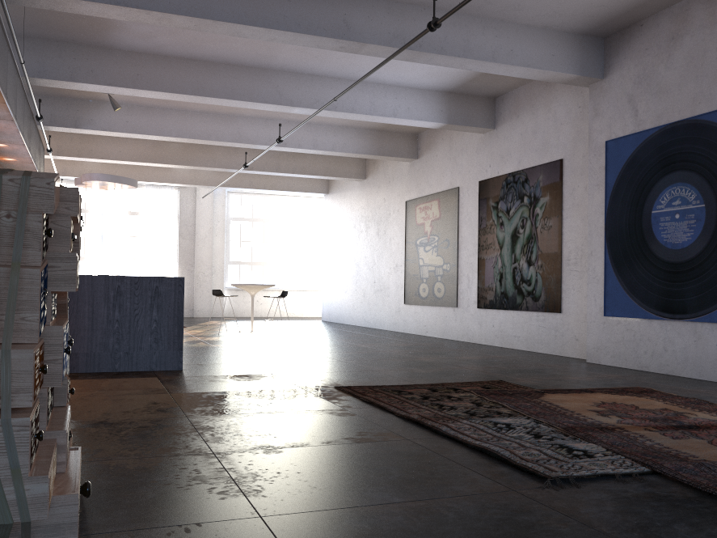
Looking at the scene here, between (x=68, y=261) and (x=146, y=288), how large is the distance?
4685mm

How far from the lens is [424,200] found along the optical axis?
1385cm

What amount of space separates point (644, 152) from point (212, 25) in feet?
16.0

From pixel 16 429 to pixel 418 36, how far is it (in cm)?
564

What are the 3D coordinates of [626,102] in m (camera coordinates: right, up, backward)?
(3.13, 1.94, -8.30)

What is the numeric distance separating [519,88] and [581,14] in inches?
113

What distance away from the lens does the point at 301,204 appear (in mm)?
22463

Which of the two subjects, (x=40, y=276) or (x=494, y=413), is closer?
(x=40, y=276)

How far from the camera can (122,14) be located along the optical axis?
698 cm

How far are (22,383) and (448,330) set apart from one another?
10983mm

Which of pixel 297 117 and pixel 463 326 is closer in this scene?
pixel 463 326

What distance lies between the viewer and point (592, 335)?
8.76 metres

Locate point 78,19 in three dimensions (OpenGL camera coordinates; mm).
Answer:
(-3275, 2915, -8463)

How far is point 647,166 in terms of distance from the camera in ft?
26.0

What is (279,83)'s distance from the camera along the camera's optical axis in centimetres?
1025

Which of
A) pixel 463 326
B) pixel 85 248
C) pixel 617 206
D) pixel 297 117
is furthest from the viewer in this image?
pixel 85 248

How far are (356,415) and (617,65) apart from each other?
5841 millimetres

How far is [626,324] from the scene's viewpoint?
8.20 metres

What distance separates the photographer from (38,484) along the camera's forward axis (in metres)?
2.10

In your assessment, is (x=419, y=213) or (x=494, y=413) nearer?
(x=494, y=413)

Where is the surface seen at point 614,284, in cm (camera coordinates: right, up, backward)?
(302, -18, -838)

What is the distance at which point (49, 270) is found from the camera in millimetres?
2738

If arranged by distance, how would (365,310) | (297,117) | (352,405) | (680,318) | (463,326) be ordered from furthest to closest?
(365,310)
(297,117)
(463,326)
(680,318)
(352,405)
